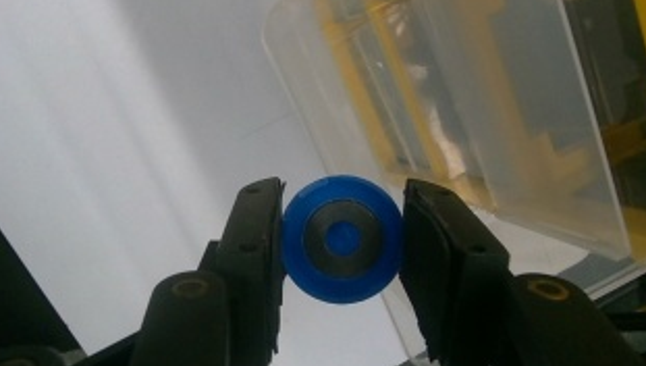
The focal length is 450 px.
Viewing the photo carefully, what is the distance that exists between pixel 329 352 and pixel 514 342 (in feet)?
1.353

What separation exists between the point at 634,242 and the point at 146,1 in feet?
1.215

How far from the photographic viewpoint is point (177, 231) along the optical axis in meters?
0.400

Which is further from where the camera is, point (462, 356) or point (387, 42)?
point (387, 42)

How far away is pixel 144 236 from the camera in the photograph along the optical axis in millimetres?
393

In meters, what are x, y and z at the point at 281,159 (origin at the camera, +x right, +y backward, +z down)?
(-0.038, -0.414, -0.021)

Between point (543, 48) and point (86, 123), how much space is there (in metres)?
0.347

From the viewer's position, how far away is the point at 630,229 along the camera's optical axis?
6.72 inches

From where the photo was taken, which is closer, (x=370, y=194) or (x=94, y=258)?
(x=370, y=194)

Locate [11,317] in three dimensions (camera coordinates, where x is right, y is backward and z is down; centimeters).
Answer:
(-31.3, -43.3, 13.4)

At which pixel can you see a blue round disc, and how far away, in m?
[343, 240], 0.097 m

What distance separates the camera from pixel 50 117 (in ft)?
1.191

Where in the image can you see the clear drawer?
[491, 102]

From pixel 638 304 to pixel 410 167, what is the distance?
1.611m

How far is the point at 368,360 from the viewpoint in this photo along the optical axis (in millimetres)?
461

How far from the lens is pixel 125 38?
14.58 inches

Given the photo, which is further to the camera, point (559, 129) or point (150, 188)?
point (150, 188)

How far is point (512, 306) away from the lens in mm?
69

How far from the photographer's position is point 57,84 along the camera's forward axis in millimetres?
361
